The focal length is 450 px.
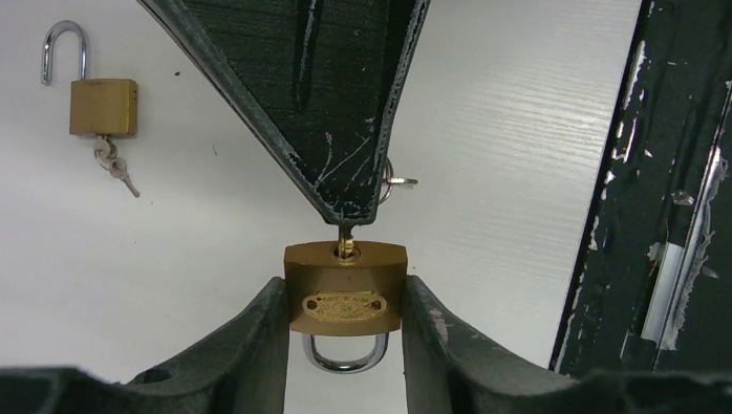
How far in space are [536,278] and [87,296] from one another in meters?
0.415

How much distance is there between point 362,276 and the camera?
0.132 metres

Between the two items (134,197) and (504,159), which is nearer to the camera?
(504,159)

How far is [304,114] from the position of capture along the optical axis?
10.2 centimetres

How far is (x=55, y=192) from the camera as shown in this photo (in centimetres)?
44.1

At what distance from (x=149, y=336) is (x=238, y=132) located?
212 mm

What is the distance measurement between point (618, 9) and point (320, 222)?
0.267m

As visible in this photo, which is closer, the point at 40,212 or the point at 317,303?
the point at 317,303

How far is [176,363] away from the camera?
0.257 feet

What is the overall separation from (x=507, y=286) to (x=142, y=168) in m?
0.338

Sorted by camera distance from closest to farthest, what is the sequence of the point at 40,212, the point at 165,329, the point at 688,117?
the point at 688,117 < the point at 165,329 < the point at 40,212

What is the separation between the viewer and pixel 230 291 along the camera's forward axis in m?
0.398

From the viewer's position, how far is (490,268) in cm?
34.6

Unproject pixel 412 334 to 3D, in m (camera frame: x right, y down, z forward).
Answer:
(0.012, 0.032, 0.112)

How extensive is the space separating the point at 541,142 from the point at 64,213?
0.444m

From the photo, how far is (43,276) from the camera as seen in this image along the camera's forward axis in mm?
447

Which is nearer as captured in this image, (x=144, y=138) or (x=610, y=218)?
(x=610, y=218)

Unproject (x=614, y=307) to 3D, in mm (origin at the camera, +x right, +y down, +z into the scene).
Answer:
(178, 72, 326)

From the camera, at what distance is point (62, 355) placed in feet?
1.453

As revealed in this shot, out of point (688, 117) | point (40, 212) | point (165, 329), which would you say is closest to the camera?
point (688, 117)

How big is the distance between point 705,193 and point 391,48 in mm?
307

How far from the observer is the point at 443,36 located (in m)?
0.353

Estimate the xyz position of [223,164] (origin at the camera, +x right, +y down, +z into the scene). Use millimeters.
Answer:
(-125, -38, 397)
